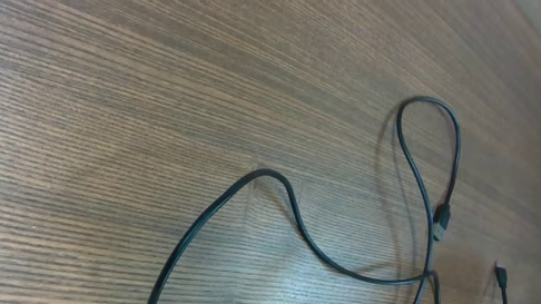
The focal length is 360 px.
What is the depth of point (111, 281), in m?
0.17
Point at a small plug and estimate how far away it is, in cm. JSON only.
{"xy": [442, 215], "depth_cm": 31.4}
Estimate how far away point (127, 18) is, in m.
0.17
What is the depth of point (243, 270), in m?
0.21
